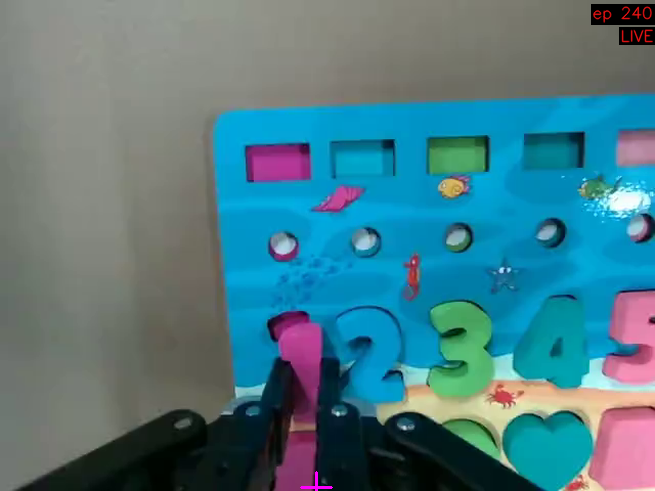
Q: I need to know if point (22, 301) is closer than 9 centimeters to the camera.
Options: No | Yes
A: No
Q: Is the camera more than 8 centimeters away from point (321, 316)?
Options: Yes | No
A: Yes
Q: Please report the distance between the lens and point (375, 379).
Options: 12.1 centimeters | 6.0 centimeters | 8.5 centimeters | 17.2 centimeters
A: 17.2 centimeters
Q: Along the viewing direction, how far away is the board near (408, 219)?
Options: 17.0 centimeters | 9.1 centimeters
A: 17.0 centimeters
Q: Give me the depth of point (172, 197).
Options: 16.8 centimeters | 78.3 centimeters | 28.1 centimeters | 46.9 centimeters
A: 16.8 centimeters
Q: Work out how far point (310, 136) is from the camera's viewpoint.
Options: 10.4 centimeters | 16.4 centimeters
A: 16.4 centimeters
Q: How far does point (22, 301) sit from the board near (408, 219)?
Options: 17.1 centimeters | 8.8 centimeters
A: 17.1 centimeters
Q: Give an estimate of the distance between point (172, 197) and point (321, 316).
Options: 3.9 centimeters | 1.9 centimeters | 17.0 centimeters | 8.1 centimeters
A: 8.1 centimeters
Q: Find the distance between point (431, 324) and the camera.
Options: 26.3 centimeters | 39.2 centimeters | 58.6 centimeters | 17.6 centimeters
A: 17.6 centimeters
